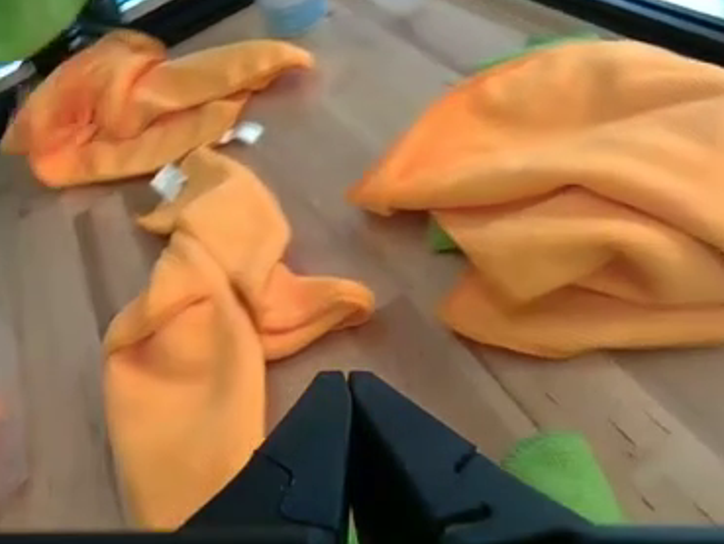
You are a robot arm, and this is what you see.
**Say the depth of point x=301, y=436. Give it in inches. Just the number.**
3.1

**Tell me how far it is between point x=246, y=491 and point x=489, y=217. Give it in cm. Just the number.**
27.6

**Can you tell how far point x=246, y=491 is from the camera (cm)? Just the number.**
6.3

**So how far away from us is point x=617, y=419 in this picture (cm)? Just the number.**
27.5

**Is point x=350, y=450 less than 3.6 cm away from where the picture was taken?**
no

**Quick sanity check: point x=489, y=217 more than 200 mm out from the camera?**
yes

